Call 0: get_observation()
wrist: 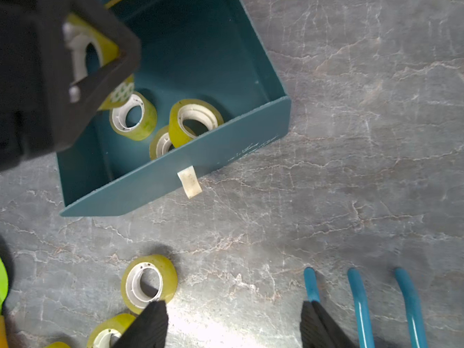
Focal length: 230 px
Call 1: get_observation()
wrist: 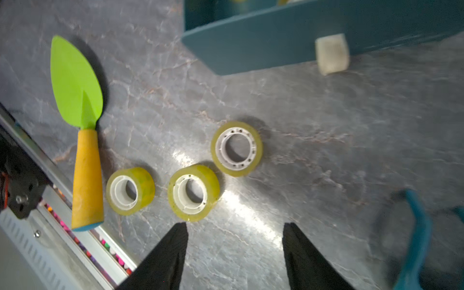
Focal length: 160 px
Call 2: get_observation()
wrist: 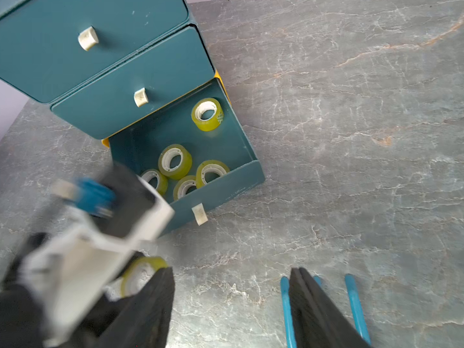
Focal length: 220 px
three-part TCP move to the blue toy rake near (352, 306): Right by 114 millimetres, then down by 116 millimetres, then forward by 62 millimetres
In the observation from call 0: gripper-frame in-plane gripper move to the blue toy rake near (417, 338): Right by 121 millimetres, then down by 63 millimetres
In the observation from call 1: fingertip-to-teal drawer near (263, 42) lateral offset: Right by 20 millimetres
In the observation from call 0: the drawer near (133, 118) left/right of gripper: Left
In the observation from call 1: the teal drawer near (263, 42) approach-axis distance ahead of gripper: 63 millimetres
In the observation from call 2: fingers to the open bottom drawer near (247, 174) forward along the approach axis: 157 millimetres
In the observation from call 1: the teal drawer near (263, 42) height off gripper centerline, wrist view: Up by 94 millimetres
